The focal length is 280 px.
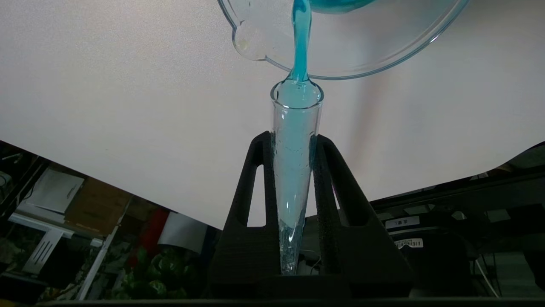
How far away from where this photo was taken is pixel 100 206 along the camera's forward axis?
82.27 inches

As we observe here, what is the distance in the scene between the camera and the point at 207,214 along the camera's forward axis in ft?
1.43

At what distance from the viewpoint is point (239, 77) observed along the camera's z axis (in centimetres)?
19.0

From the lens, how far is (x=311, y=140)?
0.368ft

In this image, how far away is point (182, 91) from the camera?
0.21m

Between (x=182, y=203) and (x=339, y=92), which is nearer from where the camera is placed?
(x=339, y=92)

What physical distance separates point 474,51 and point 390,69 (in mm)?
41

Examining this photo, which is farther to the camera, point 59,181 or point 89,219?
point 59,181

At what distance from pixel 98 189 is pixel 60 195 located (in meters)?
0.34

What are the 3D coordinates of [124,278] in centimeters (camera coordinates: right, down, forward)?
(-107.9, 94.3, 202.9)

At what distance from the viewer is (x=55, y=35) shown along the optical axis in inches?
7.45

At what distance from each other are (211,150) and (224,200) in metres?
0.12

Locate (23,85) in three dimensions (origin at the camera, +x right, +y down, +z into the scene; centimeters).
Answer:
(-22.2, -5.9, 24.5)

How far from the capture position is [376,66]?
0.12 meters

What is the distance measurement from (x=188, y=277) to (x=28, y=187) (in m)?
1.34

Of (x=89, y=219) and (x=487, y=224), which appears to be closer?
(x=487, y=224)

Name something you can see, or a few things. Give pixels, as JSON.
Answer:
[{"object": "beaker", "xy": [383, 55]}, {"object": "tube", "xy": [294, 170]}]

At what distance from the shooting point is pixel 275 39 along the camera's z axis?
12.2 cm
